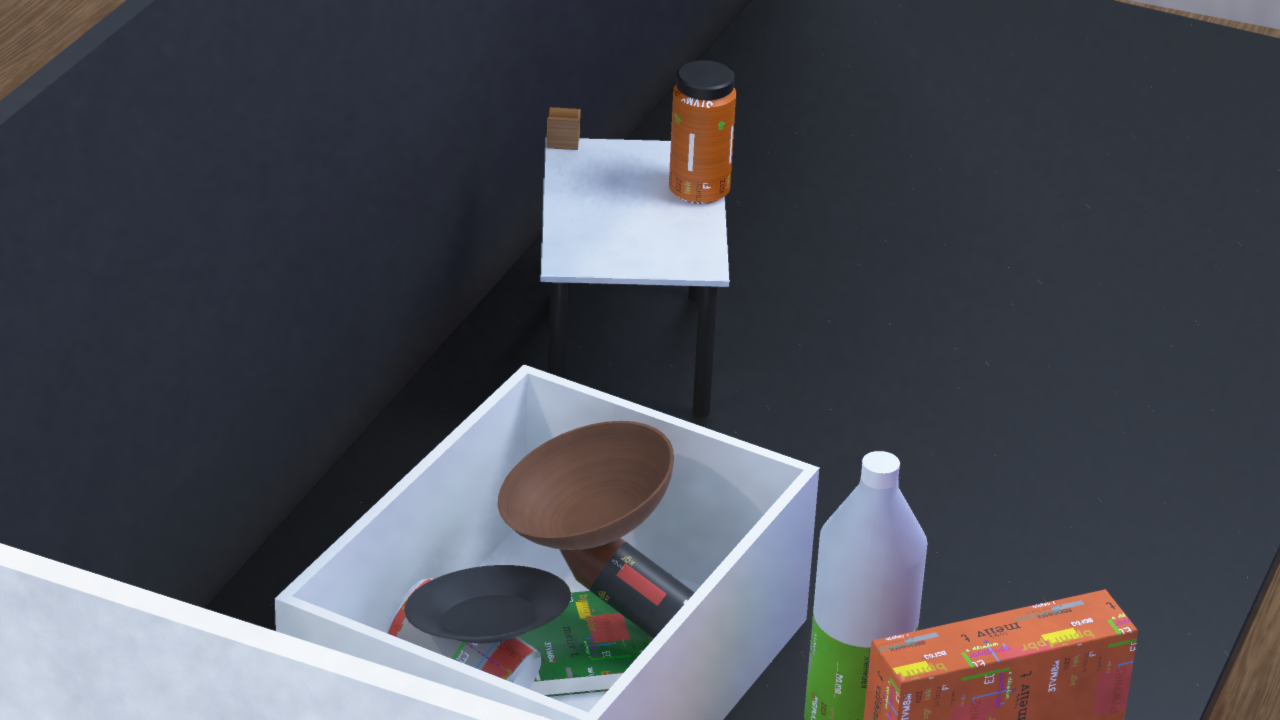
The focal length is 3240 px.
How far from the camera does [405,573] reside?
2839 mm

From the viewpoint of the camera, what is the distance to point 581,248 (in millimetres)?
3113

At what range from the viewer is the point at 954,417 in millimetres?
3203

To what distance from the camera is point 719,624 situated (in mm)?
2731

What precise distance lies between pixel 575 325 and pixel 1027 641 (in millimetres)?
969

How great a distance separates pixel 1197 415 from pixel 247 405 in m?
0.946

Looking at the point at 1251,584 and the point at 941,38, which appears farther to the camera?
the point at 941,38

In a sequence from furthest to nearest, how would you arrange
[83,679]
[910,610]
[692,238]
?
[692,238], [910,610], [83,679]

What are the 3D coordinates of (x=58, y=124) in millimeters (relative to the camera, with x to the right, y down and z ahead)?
(-452, -183, 2524)

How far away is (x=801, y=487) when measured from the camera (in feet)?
9.221

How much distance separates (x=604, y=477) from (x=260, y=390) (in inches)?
13.89

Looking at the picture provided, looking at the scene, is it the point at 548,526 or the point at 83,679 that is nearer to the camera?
the point at 83,679

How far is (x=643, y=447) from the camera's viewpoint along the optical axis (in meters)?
2.849

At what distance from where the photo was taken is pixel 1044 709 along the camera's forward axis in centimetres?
247.3

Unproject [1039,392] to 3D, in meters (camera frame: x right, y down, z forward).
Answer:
(0.400, 0.032, 3.244)

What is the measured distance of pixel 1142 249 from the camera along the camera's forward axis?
3.475 m

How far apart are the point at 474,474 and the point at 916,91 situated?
1.043m
